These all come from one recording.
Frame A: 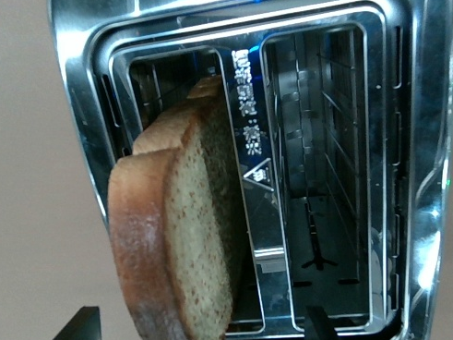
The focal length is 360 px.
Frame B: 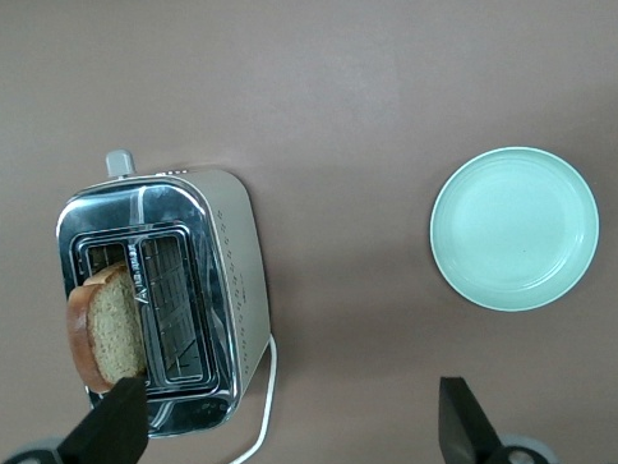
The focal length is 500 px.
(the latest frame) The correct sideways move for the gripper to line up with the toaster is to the left.
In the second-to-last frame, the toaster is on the right.
